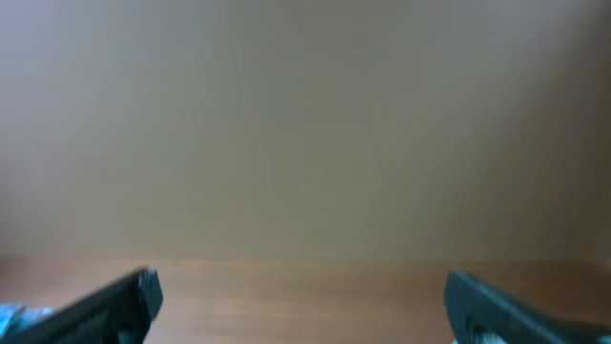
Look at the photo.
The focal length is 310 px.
I'd like to know the distance between the point at (235, 76) and the point at (19, 27). Answer in inches. Spell it out.
eighteen inches

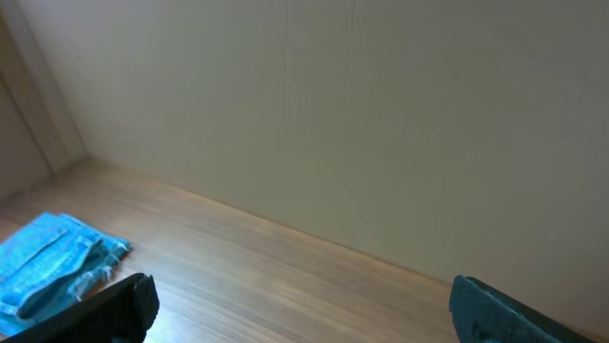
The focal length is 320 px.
I'd like to know the distance between the point at (418, 134) and the point at (583, 299). Answer in inches. Spell it out.
fifteen inches

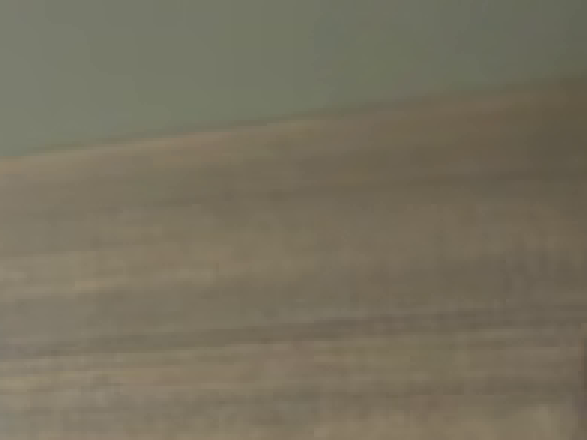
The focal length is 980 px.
I'd like to know the distance between the point at (142, 1) and the point at (444, 88). Answer in inches. Spell it out.
eight inches

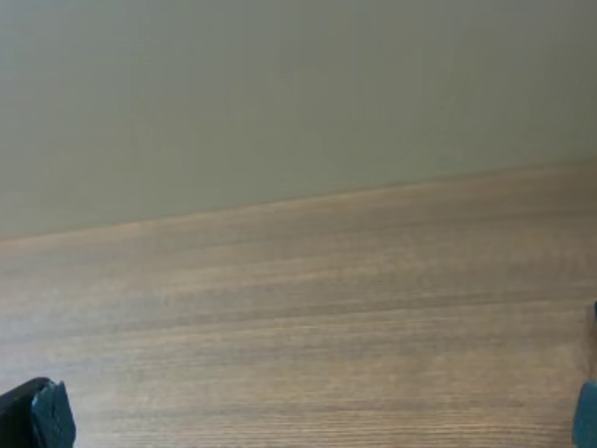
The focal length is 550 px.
I'd like to know the distance between the point at (63, 224) and the point at (129, 180). Answer in inches. Spell it out.
five inches

